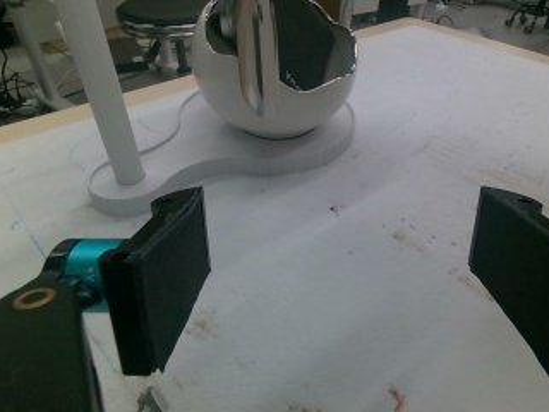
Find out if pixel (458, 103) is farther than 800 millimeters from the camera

No

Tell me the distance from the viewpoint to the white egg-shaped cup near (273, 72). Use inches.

Somewhere near 10 inches.

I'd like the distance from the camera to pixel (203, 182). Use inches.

The depth is 12 inches.

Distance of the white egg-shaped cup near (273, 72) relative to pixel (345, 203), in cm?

Best guess: 11 centimeters.

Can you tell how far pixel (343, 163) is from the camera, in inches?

It's about 13 inches away.

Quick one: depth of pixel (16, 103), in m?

Its depth is about 1.68 meters.

